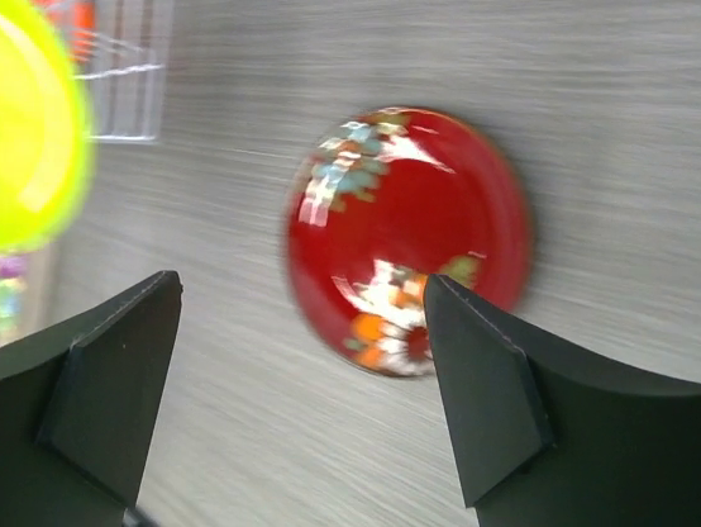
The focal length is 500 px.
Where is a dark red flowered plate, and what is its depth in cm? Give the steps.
Pixel: (406, 196)
Edges: (305, 313), (501, 155)
Size in pixels = √((501 - 305)² + (313 - 155)²) = 252 px
True size ≈ 15.2 cm
Depth = focal length · true size / size in pixels = 500 · 15.2 / 252 = 30.2 cm
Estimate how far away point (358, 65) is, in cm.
33.0
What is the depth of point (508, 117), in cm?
27.1
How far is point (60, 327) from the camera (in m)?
0.097
